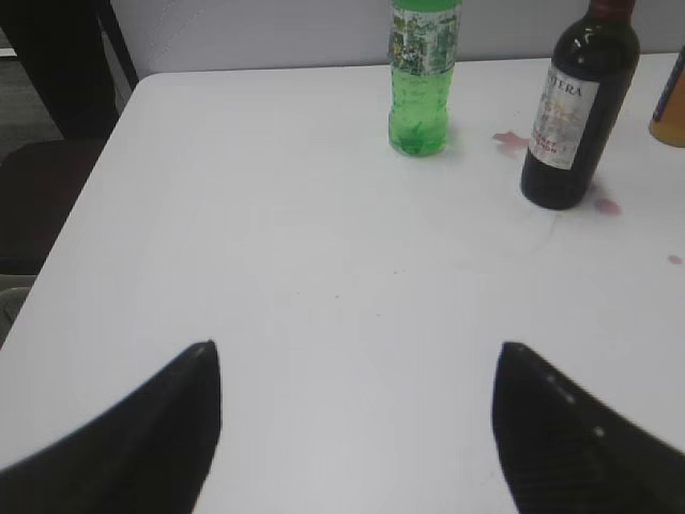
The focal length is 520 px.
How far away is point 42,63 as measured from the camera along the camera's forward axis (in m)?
1.121

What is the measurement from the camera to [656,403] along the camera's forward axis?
1.240 feet

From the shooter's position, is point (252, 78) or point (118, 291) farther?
point (252, 78)

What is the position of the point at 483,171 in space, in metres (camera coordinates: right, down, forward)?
(0.146, -0.075, 0.561)

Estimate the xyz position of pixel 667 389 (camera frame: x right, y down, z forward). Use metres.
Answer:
(0.233, 0.107, 0.385)

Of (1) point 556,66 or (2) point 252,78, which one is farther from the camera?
(2) point 252,78

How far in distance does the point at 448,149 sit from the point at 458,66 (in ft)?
0.602

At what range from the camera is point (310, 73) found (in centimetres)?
71.8

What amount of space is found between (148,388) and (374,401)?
31.2 cm

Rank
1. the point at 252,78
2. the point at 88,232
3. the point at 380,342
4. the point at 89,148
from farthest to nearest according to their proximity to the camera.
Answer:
the point at 89,148, the point at 252,78, the point at 88,232, the point at 380,342

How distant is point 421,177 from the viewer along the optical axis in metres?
0.559

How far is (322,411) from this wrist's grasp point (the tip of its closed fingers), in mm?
280

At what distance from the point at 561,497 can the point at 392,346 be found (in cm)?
33.4

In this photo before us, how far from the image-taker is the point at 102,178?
58.1 centimetres

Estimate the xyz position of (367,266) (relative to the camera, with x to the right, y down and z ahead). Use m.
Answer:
(0.020, 0.022, 0.478)

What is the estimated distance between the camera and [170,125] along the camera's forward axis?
2.118 ft

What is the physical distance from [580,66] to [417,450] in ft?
1.029

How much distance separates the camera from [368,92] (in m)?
0.677

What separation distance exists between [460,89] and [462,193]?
20.0 centimetres

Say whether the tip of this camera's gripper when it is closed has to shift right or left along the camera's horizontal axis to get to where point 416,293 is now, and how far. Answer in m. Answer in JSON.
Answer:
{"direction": "right", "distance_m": 0.059}

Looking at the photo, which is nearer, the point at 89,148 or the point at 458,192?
the point at 458,192

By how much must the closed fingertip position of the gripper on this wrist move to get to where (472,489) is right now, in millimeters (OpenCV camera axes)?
(80, 128, 223)

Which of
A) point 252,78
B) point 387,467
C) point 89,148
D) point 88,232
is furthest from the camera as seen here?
point 89,148

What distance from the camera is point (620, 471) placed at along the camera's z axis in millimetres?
71

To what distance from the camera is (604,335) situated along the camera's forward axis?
417 millimetres

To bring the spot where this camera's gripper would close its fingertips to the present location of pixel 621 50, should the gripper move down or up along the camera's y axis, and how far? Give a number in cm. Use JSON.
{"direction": "up", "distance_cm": 17.7}
